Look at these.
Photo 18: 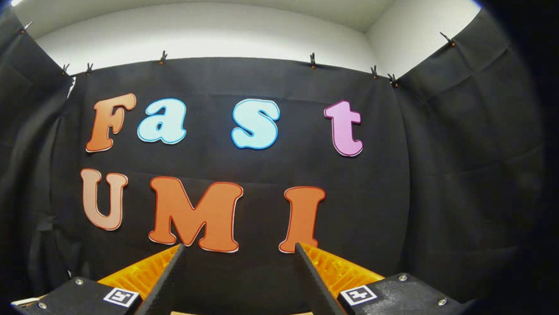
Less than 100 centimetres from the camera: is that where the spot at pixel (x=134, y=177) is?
yes
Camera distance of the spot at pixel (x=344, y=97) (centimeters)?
101.4 centimetres
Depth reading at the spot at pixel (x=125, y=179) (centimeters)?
69.1 centimetres
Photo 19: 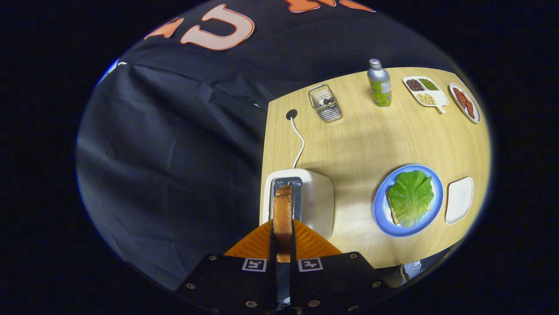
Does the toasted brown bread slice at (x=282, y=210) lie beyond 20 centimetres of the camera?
no
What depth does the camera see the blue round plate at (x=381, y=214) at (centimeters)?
27.7 centimetres
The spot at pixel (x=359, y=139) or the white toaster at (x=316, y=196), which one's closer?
the white toaster at (x=316, y=196)
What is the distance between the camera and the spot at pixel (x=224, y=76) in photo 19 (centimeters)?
61.8 centimetres
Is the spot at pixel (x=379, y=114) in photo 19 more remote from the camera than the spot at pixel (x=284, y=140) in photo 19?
no
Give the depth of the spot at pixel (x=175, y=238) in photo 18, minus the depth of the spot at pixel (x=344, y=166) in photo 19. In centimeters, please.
26.5 centimetres
